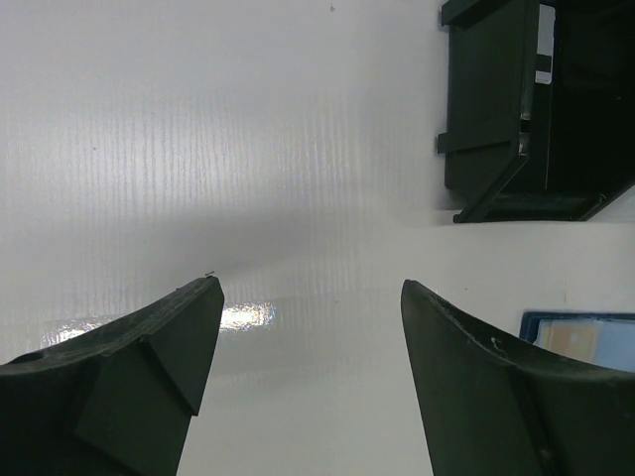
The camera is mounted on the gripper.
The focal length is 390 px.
**What's the 3D distance the spot at pixel (73, 209) to the spot at pixel (241, 196)?**
~9.3 centimeters

**In this picture, how far from the camera is the spot at pixel (14, 231)?**
~20.6 centimeters

**Pick the farther one: the spot at pixel (73, 209) or the spot at pixel (159, 356).**
the spot at pixel (73, 209)

**Give the depth of the spot at pixel (455, 436) relative to the camera.**
~8.5 centimeters

**I want to know how far the spot at pixel (302, 97) is from the spot at pixel (221, 170).**
~6.9 centimeters

**Please report the distance between the lens and the spot at pixel (241, 196).**
~24.2 centimeters

**What's the depth to the spot at pixel (302, 97)?**
~24.8 centimeters

